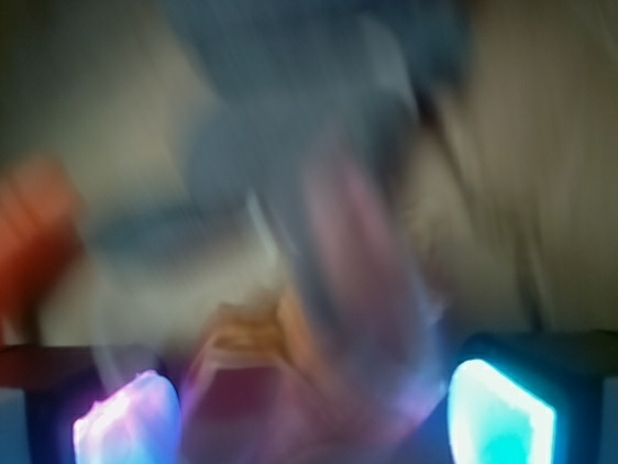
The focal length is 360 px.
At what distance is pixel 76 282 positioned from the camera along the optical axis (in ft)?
0.28

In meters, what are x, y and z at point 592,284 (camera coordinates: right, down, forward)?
(0.059, 0.011, 0.073)

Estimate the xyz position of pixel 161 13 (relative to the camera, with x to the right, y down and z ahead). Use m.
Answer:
(-0.039, -0.058, 0.092)

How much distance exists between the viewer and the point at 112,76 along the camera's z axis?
95 mm

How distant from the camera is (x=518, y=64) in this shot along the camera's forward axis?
7.9 cm

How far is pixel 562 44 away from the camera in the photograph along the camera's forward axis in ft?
0.26

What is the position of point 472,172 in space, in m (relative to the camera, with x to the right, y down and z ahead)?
(0.035, -0.013, 0.079)

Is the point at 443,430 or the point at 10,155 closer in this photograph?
the point at 443,430

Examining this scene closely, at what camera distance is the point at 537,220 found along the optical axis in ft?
0.25

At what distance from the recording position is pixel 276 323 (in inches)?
3.08

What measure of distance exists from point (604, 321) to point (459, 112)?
2.13 inches

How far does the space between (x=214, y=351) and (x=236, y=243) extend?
0.080ft

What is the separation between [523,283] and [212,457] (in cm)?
7.7

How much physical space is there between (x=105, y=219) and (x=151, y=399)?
0.151ft

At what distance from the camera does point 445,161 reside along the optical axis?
0.08 meters

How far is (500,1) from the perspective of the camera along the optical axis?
0.265ft

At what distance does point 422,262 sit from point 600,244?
37 mm

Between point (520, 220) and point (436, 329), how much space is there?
0.096ft

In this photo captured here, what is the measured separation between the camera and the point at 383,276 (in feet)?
0.26

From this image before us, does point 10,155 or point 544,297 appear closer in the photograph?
point 544,297
